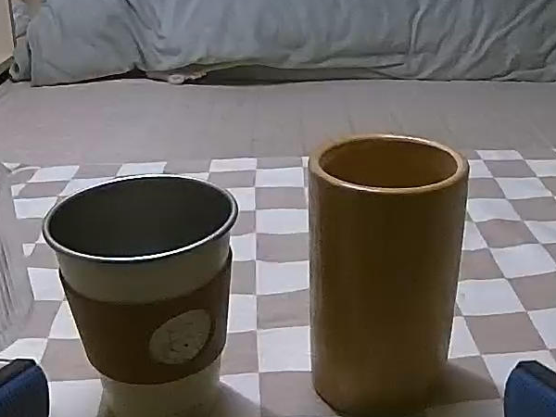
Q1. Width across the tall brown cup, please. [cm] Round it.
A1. approximately 7 centimetres

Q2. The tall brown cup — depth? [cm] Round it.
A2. approximately 28 centimetres

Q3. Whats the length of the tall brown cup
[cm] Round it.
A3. approximately 13 centimetres

